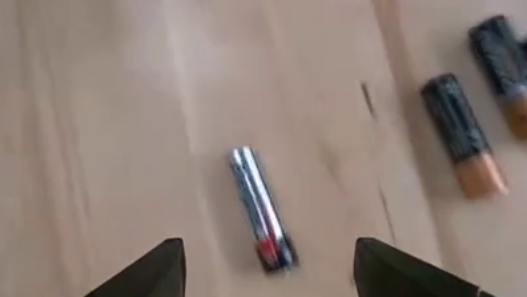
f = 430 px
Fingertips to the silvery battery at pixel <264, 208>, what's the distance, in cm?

About 5.5 centimetres straight-line.

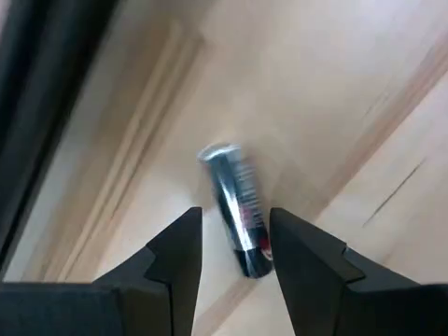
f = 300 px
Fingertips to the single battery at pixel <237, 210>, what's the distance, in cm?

About 1.0 centimetres straight-line.

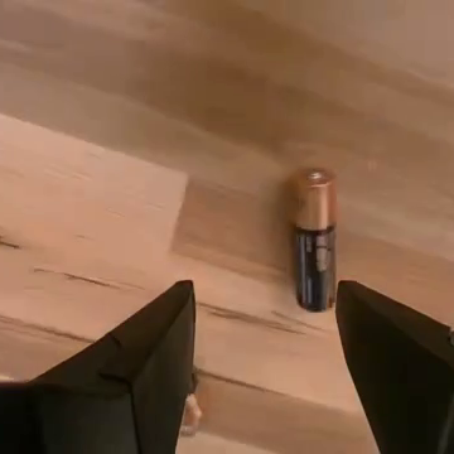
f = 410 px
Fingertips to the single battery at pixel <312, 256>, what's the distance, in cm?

About 3.4 centimetres straight-line.

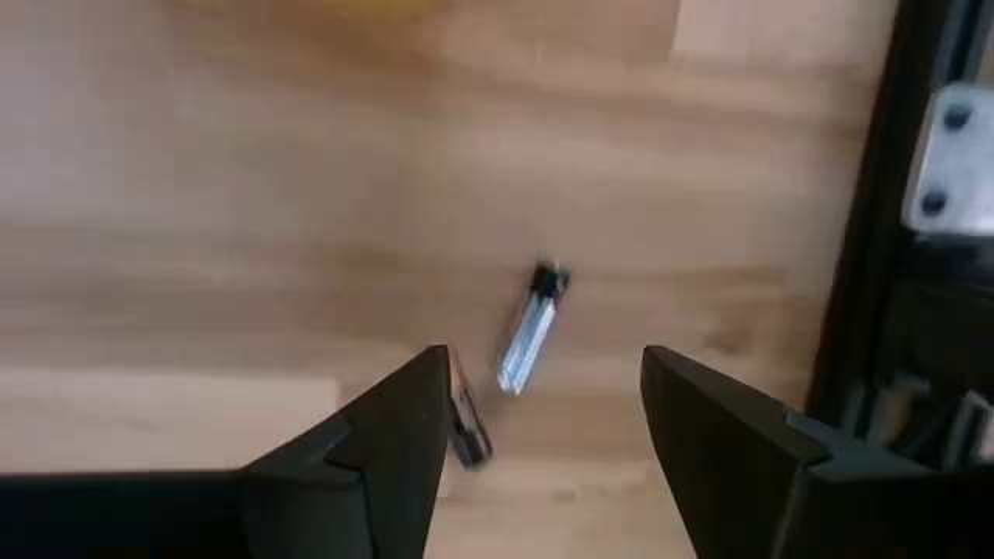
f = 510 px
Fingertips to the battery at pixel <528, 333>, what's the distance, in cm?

About 8.9 centimetres straight-line.

